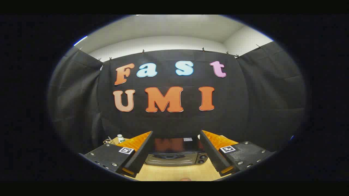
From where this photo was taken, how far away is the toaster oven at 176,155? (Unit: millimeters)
393 mm.

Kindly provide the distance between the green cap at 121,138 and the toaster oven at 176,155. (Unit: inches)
19 in.

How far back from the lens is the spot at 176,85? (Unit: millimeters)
929 mm.

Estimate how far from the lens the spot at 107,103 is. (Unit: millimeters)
933 mm.

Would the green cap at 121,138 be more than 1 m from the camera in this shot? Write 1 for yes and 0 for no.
0

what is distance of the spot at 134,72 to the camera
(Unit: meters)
0.94 m.

